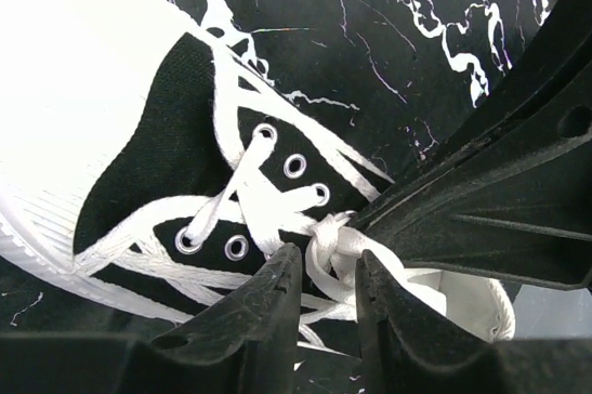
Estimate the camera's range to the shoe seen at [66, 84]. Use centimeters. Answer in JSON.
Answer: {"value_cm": 11.8}
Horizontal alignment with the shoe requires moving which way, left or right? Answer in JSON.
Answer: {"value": "left"}
